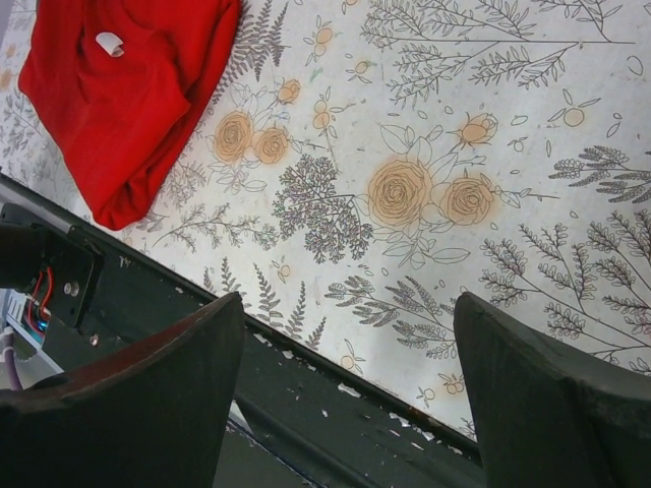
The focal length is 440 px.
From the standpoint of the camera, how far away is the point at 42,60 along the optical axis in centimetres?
44.7

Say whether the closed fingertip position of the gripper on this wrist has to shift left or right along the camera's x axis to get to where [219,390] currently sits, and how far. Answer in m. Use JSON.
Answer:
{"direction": "left", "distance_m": 0.037}

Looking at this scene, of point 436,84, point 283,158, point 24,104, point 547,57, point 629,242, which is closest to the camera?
point 629,242

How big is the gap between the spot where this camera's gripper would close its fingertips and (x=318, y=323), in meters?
0.127

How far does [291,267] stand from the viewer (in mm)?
289

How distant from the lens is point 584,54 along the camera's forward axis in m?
0.209

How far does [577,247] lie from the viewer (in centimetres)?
20.0

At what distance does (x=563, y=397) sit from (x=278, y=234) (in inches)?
9.52

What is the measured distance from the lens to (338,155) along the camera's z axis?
281mm

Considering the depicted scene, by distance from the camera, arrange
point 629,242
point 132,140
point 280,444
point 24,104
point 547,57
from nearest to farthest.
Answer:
point 629,242 < point 547,57 < point 280,444 < point 132,140 < point 24,104

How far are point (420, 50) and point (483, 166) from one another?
0.084 m

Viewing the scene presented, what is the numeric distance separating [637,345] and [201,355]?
0.182 m

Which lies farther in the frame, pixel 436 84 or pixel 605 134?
pixel 436 84

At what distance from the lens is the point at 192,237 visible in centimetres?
34.4

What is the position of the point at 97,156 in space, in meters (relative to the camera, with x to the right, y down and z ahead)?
(-0.186, -0.072, 0.370)

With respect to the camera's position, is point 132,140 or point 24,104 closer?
point 132,140

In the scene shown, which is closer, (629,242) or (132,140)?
(629,242)

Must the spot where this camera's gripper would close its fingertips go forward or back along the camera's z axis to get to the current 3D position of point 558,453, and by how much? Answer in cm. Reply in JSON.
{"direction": "back", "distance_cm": 7.7}

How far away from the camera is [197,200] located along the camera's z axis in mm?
347

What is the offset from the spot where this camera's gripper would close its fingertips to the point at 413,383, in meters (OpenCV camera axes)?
(0.040, 0.056, 0.086)

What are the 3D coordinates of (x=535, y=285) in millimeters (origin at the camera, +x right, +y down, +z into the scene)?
(103, 20, 208)

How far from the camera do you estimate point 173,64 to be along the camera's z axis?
33.8cm

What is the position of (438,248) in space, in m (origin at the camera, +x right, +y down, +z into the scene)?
(0.062, 0.003, 0.237)

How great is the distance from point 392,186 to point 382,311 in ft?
0.239

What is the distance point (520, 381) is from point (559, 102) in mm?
177

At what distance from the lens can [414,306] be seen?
240 millimetres

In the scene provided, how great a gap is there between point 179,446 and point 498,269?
174 millimetres
